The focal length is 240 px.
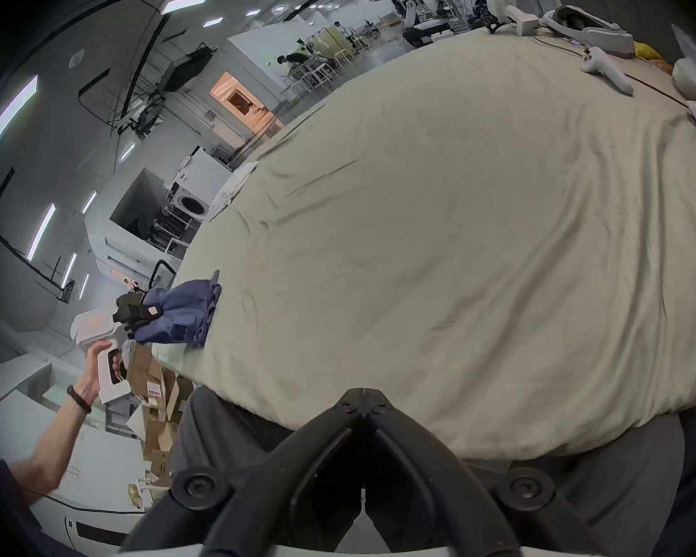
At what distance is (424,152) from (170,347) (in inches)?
31.68

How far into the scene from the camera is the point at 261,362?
0.263 meters

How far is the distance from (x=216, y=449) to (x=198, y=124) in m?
8.518

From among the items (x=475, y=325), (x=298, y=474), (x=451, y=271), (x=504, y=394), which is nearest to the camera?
(x=298, y=474)

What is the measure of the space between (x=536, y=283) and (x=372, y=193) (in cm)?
20.9

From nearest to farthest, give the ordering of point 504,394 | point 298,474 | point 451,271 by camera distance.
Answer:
point 298,474 < point 504,394 < point 451,271

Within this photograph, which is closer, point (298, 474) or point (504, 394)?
point (298, 474)

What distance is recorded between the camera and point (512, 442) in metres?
0.094

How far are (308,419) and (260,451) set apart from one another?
0.164 meters

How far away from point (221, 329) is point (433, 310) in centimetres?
35.3

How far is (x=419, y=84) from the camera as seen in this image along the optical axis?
0.376 m

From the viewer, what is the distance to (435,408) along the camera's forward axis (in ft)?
0.439

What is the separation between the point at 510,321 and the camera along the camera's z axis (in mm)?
129

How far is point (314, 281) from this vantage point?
267 millimetres

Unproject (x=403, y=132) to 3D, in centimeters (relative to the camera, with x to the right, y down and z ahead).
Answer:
(7.9, -22.2, 30.8)

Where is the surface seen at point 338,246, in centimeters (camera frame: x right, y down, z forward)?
(-1.1, -3.7, 27.0)

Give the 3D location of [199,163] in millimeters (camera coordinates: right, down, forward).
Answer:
(-1759, -1353, 2216)

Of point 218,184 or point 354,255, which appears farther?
point 218,184

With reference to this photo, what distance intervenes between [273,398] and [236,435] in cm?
14.1

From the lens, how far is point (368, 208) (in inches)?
10.62

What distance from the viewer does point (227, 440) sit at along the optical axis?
26.4 centimetres

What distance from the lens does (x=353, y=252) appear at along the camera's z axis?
0.816ft

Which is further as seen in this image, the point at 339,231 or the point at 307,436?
the point at 339,231
